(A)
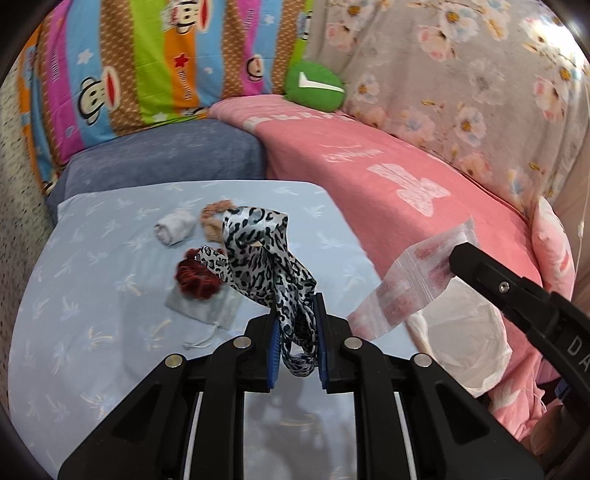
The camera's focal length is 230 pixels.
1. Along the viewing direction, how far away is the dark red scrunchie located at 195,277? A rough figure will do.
26 cm
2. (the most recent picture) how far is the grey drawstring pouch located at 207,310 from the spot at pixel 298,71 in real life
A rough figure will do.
127 cm
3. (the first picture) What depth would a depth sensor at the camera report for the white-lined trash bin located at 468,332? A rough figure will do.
37 cm
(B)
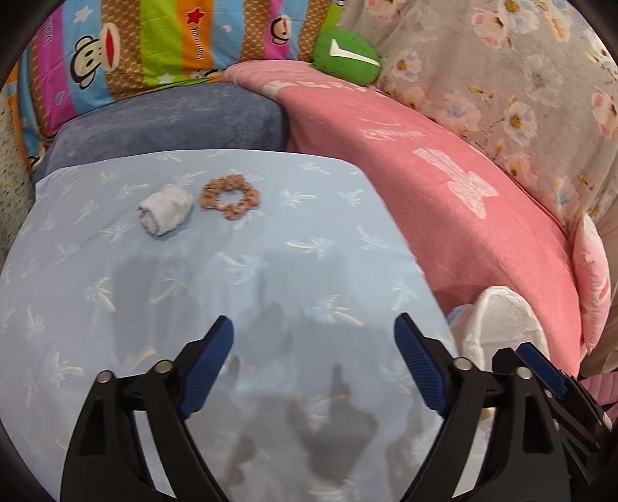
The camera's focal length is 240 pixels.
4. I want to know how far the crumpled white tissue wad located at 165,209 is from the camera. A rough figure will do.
21 cm
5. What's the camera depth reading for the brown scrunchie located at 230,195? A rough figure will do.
30 cm
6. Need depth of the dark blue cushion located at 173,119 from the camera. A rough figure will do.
44 cm
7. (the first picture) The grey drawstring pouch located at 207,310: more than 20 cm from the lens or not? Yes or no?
Yes
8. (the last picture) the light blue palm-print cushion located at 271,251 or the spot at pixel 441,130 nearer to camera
The light blue palm-print cushion located at 271,251
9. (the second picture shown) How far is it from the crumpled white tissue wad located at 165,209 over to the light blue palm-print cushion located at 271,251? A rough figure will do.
13 cm
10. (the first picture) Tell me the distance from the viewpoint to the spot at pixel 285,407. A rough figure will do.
19 cm
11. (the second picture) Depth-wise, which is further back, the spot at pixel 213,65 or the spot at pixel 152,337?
The spot at pixel 213,65
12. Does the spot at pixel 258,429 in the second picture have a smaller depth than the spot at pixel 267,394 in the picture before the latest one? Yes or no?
Yes
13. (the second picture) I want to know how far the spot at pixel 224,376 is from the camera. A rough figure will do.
17 cm
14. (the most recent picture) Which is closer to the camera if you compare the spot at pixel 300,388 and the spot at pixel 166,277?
The spot at pixel 300,388
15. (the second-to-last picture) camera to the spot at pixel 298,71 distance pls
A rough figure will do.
100 cm
